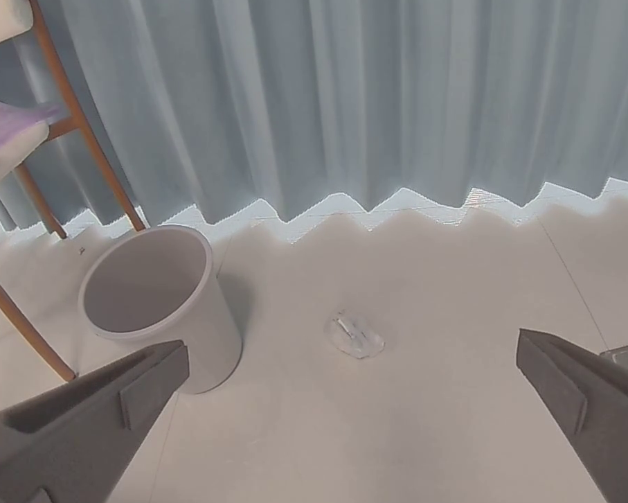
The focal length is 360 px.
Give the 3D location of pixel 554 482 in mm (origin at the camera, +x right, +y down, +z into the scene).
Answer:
(342, 367, 441)

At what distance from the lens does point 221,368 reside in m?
0.647

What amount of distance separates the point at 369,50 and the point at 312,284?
50.7cm

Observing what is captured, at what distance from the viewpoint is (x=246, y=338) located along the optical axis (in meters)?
0.738

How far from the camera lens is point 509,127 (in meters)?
0.707

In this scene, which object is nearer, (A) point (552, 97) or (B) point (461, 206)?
(A) point (552, 97)

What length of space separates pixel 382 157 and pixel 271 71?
1.078 feet

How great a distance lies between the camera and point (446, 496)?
1.562ft

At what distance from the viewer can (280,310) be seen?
77.4cm

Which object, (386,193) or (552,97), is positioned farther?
(386,193)

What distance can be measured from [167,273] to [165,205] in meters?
0.376

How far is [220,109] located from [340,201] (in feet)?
1.345

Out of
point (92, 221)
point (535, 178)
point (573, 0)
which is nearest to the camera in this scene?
point (573, 0)

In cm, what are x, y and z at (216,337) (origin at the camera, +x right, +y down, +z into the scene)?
(-16.0, 14.4, 59.8)

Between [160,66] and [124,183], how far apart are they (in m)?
0.387

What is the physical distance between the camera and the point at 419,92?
71.0 centimetres

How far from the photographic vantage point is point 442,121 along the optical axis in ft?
2.372

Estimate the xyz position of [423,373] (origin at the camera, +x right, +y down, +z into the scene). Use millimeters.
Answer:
(188, 220, 624)

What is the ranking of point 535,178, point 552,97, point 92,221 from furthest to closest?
point 92,221, point 535,178, point 552,97

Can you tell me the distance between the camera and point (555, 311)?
641mm

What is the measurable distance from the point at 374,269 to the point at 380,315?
0.403 ft

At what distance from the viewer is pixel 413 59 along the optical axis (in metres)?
0.658

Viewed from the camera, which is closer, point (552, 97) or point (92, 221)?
point (552, 97)
